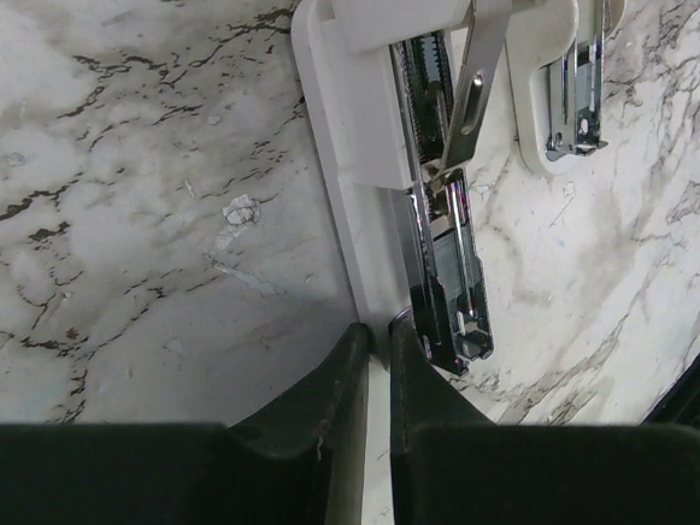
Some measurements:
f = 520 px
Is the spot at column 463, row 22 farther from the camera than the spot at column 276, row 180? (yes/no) No
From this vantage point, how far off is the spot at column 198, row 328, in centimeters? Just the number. 12.8
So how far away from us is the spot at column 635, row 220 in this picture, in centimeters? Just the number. 22.7
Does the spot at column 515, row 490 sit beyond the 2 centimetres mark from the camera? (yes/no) Yes
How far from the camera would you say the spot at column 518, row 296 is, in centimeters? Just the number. 19.2
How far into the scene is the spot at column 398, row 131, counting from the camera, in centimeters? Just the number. 11.8
